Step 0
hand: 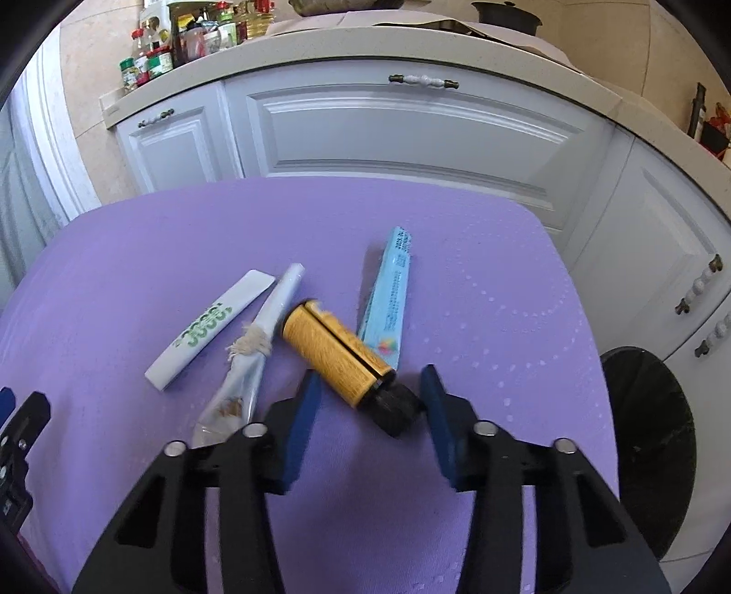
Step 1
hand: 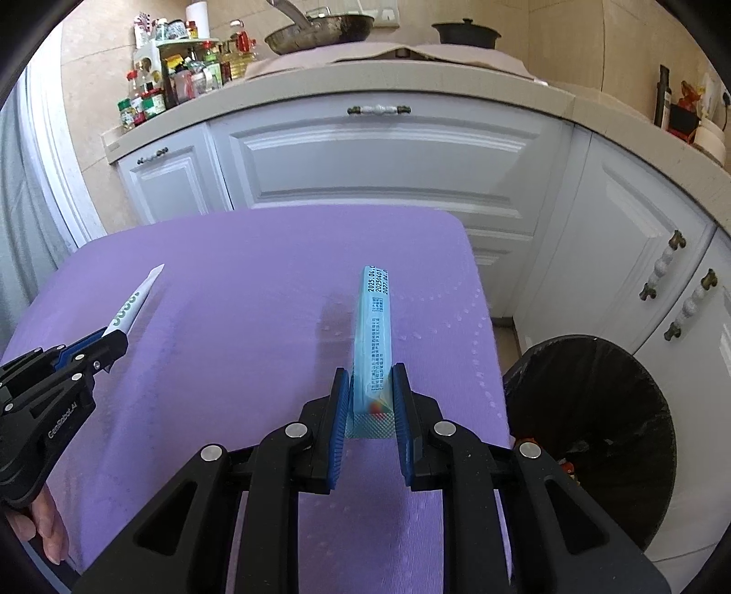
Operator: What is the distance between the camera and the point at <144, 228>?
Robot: approx. 32.8 cm
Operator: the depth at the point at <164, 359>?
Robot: approx. 16.5 cm
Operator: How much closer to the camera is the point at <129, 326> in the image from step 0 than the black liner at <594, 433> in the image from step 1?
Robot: 11.8 cm
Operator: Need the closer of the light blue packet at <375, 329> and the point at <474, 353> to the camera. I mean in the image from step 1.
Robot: the light blue packet at <375, 329>
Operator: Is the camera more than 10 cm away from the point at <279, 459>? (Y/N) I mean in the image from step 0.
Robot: N
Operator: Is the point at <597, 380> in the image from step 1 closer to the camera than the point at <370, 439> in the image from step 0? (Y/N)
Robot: N
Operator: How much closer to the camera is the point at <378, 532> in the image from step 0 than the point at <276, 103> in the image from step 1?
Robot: 35.1 cm
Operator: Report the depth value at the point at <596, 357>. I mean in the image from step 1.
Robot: approx. 23.6 cm
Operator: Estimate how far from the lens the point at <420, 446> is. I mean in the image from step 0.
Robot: approx. 10.5 cm
